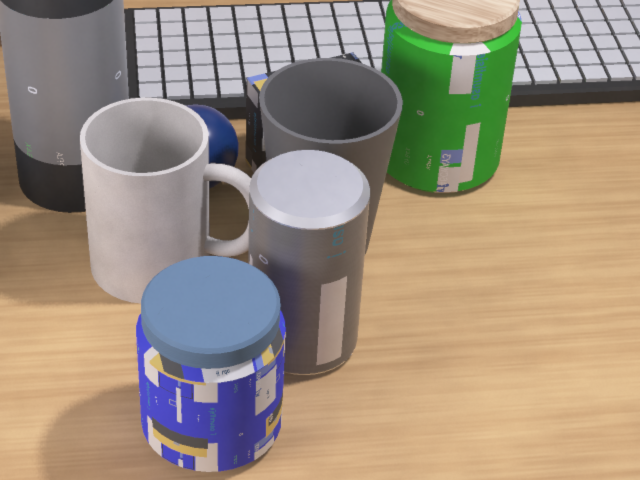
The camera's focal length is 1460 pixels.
What's the distance from my viewpoint to the jar seen at (211, 363)?
[A] 147 cm
[B] 74 cm
Answer: [B]
Can you tell how far the can seen at (312, 252) is from the camera?
[A] 53 cm
[B] 24 cm
[C] 35 cm
[D] 78 cm
Answer: [D]
distance from camera to the spot at (158, 73)?
[A] 50 cm
[B] 104 cm
[C] 216 cm
Answer: [B]
